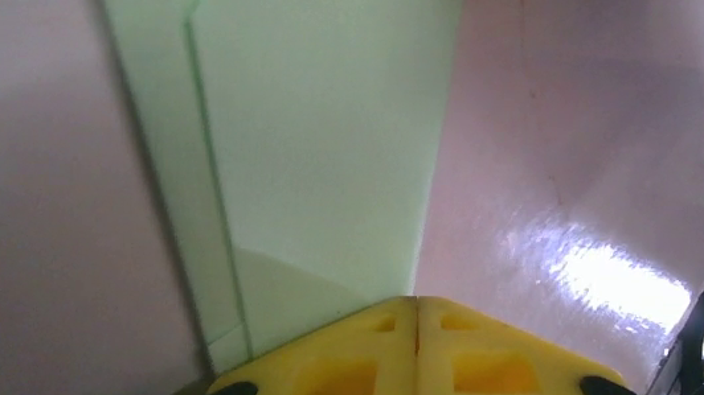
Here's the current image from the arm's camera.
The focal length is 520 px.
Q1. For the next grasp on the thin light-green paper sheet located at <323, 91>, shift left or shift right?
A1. I'd say left.

